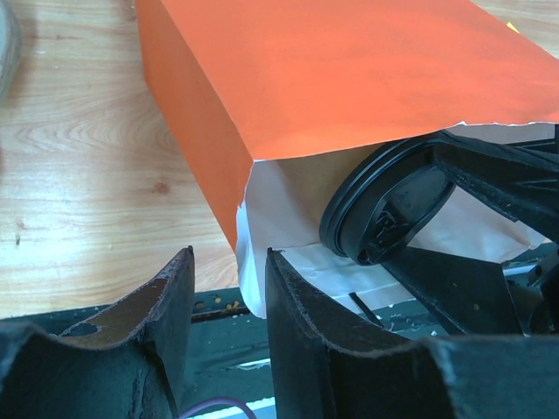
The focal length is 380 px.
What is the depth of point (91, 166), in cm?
35.1
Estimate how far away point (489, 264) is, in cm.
22.9
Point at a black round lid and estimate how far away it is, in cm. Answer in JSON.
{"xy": [390, 197], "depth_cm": 18.8}
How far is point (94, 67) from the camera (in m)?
0.336
